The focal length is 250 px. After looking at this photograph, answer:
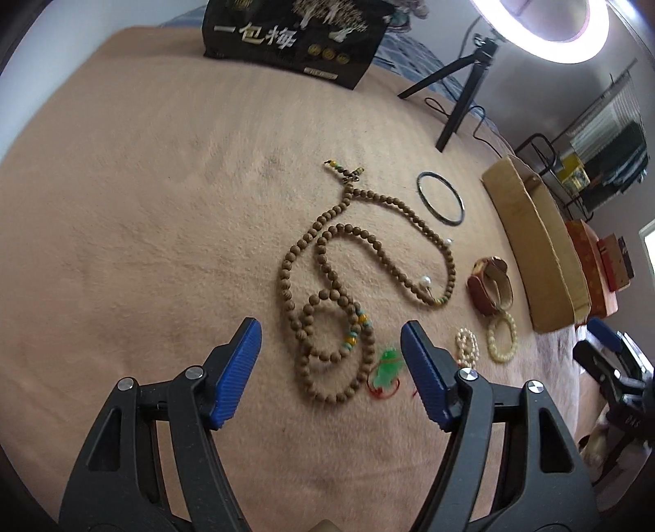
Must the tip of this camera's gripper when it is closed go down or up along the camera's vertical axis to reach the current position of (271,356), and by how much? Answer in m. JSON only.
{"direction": "down", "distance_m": 0.022}

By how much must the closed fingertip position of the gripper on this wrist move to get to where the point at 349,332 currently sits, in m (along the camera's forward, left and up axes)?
(0.025, -0.014, -0.012)

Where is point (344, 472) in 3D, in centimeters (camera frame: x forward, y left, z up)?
(11.7, -1.0, -13.7)

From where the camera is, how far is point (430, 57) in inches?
32.63

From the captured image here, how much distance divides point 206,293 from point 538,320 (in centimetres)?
36.2

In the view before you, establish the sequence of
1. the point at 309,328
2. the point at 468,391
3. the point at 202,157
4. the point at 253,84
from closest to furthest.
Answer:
the point at 468,391 → the point at 309,328 → the point at 202,157 → the point at 253,84

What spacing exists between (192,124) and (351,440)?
27.8cm

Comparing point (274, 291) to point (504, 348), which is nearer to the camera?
point (274, 291)

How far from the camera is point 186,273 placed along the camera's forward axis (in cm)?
13.5

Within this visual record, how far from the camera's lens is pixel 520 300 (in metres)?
0.250

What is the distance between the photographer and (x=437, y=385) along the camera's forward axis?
0.072 metres

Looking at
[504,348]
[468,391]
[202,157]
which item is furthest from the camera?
[504,348]

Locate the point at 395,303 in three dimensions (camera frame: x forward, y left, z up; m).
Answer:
(0.179, -0.049, -0.033)

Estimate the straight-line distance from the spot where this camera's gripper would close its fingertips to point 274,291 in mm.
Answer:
42

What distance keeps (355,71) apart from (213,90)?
7.53 inches

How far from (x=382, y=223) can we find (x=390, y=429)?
0.161 metres

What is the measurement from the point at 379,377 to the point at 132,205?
20.8 cm

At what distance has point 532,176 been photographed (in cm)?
32.9

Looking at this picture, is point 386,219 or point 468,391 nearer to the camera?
point 468,391

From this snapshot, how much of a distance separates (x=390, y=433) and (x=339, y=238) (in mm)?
146

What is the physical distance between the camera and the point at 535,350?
22.9 cm

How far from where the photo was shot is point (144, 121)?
163 millimetres

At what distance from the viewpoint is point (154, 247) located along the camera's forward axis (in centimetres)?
13.2

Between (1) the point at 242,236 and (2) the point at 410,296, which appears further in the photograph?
(2) the point at 410,296

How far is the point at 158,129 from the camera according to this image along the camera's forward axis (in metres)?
0.165

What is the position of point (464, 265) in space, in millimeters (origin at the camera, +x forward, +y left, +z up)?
(227, -137, -7)

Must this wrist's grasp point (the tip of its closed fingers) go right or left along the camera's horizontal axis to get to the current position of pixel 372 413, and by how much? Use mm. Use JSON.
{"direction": "right", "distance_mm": 29}
